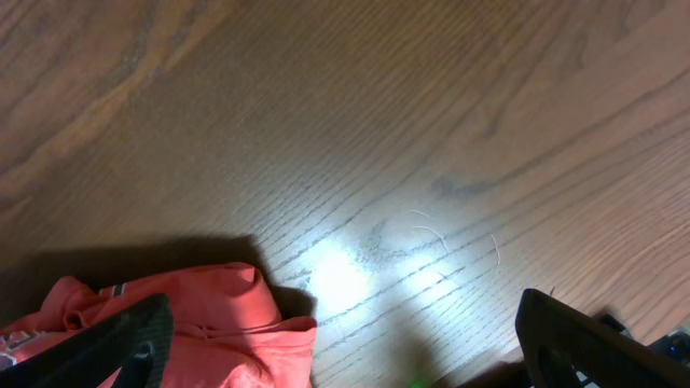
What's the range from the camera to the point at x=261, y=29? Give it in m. 0.229
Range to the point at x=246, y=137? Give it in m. 0.249
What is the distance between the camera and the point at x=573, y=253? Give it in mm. 293
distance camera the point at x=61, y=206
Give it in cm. 25.7
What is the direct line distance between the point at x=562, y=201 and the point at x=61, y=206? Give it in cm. 38.4
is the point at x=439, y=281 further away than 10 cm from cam yes
